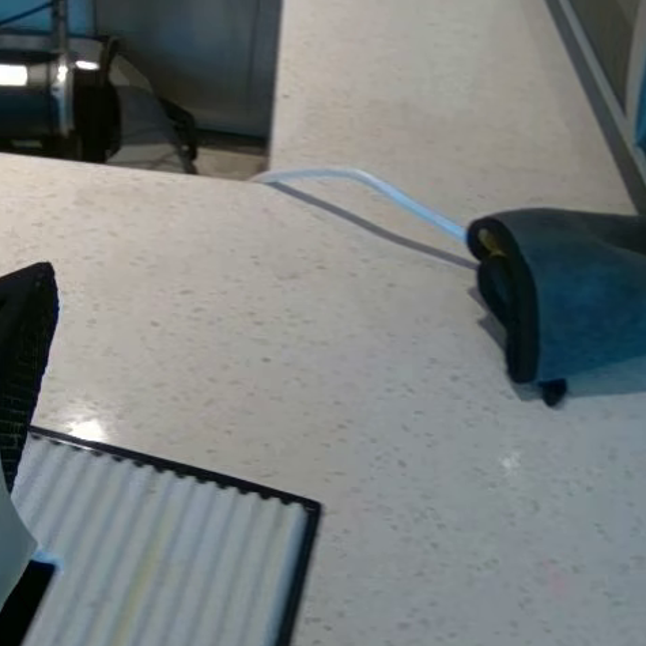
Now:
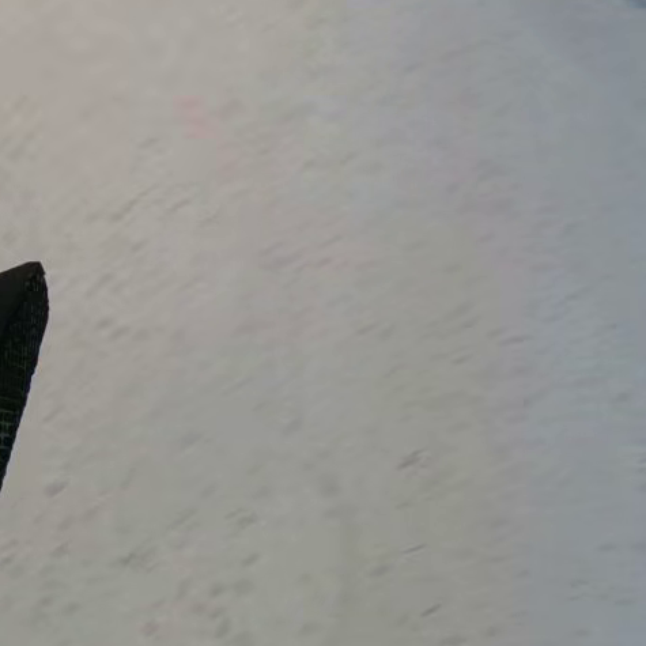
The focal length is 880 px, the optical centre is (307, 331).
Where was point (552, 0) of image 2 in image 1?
out of view
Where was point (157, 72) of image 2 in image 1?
[514, 535]
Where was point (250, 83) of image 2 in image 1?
[590, 538]
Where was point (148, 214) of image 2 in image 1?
out of view
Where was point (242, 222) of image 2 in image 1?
out of view
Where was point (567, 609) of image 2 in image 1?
out of view
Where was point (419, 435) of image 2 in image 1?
out of view
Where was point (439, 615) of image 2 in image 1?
out of view
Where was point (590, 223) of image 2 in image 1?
out of view
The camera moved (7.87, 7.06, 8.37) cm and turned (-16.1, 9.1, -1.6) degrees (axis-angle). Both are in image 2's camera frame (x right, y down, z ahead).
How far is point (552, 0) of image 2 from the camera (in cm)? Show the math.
In image 1: out of view, so can't triangulate
Estimated depth ≈ 38.5 cm
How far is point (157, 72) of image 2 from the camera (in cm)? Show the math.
In image 1: (514, 535)
Lens distortion: small
With the camera's turn undone = (514, 535) rotated by (16.1, -9.1, 1.6) degrees = (364, 285)
Parallax in y = 285 − 72 = 213 px
Pixels from centre = 285 − 331 = -46 px
Depth = (focal length × move down − pixels from centre × move ahead) ÷ parallax = (880 × 7.06 − (-46) × 8.37) ÷ 213 = (6212.8 − (-385.02)) ÷ 213 = 6597.82 ÷ 213 = 31.0 cm
